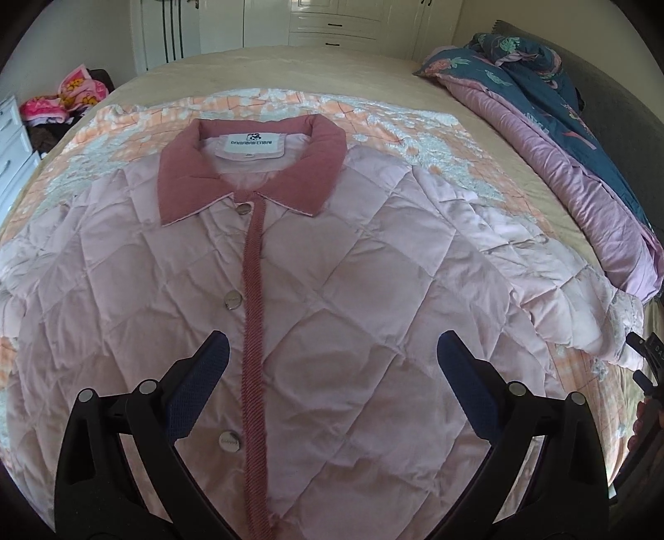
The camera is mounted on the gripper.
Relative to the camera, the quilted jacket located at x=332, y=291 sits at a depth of 187mm.
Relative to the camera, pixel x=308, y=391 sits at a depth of 143mm.
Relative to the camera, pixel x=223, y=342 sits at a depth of 101mm.
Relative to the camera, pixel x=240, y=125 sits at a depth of 301mm.
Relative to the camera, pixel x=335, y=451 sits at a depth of 121mm.
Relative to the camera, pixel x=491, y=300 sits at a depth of 184mm.
